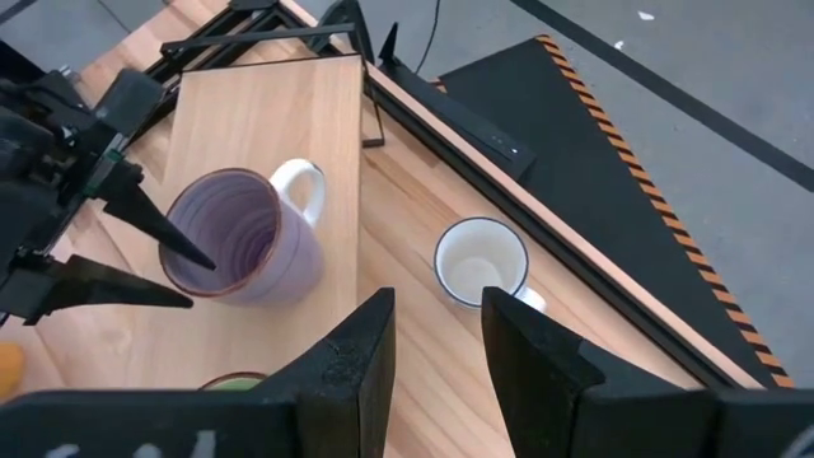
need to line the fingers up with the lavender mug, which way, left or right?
The lateral correction needed for the lavender mug is to the left.
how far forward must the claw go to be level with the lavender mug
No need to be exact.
Looking down the gripper's axis, the fingertips are behind the lavender mug by 18 cm.
